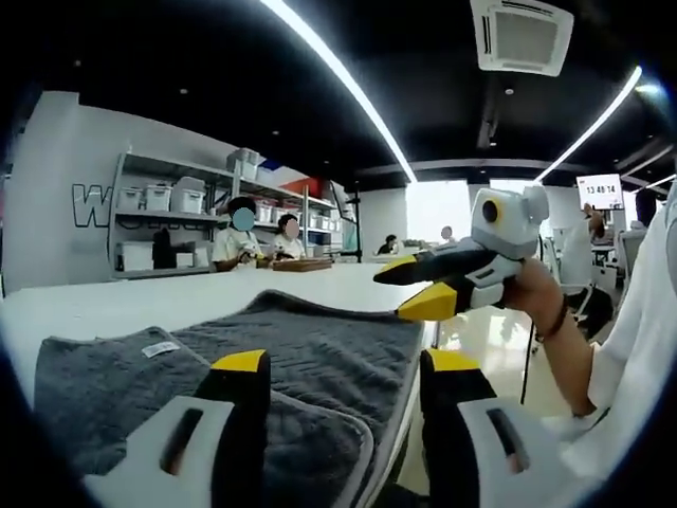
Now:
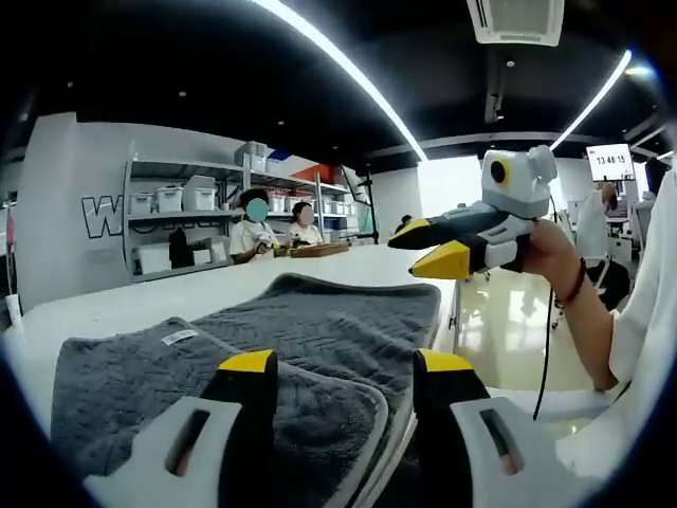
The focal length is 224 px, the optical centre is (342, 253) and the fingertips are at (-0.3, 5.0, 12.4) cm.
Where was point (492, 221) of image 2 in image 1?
[479, 261]
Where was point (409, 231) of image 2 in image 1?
[396, 267]
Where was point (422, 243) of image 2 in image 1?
[408, 280]
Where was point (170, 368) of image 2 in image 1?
[152, 383]
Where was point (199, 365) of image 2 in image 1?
[181, 383]
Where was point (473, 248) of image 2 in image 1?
[460, 290]
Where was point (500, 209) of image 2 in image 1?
[489, 248]
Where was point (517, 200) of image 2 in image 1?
[507, 241]
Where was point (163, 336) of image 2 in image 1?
[144, 346]
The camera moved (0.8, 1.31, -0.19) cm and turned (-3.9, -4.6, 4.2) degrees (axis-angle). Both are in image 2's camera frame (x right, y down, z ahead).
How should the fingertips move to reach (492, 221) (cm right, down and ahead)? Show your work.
In image 1: (479, 261)
Lens distortion: too large to triangulate
Depth ≈ 19.6 cm
Right of the camera ≈ 15.9 cm
Down from the camera ≈ -3.4 cm
Offset = (right, down, depth) - fingertips = (15.9, -3.4, 19.6) - (-0.3, 5.0, 12.4) = (16.2, -8.4, 7.2) cm
Between the fingers? no
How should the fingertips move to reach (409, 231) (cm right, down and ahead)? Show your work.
In image 1: (396, 267)
Lens distortion: too large to triangulate
Depth ≈ 21.6 cm
Right of the camera ≈ 6.8 cm
Down from the camera ≈ -2.2 cm
Offset = (right, down, depth) - fingertips = (6.8, -2.2, 21.6) - (-0.3, 5.0, 12.4) = (7.1, -7.2, 9.2) cm
Between the fingers? no
